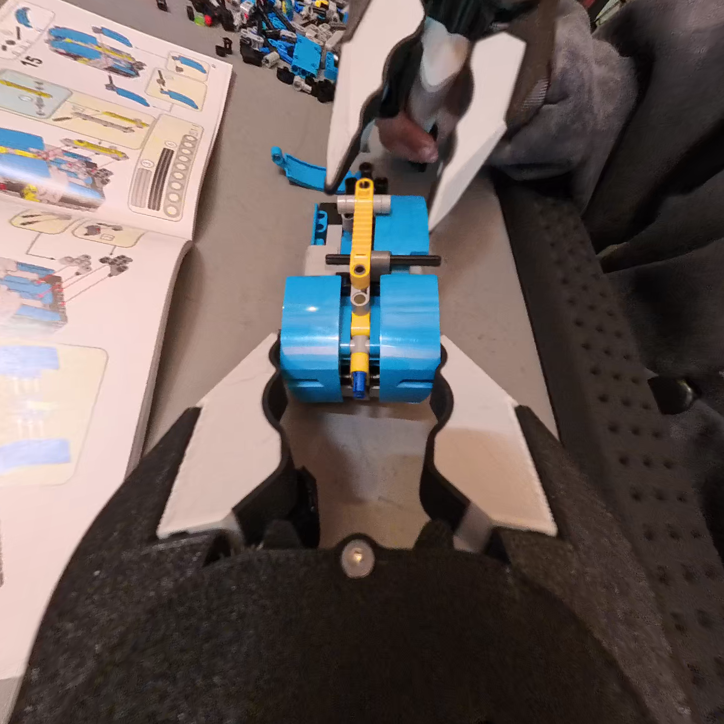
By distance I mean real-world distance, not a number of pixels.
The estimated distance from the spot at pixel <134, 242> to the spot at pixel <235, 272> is 48 millimetres.
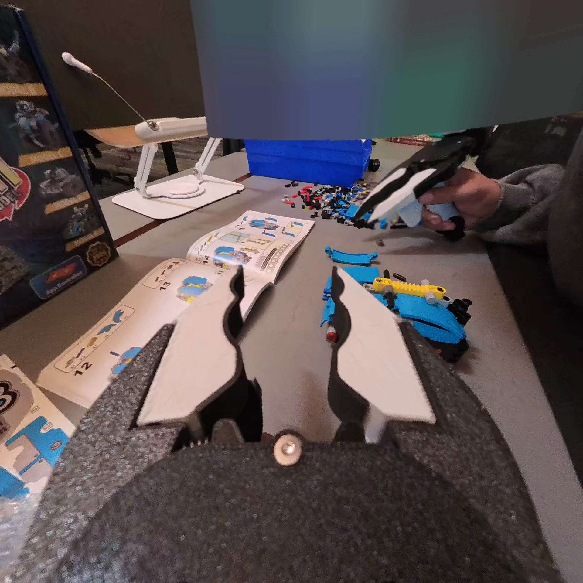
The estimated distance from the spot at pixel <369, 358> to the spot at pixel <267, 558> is 53 millimetres.
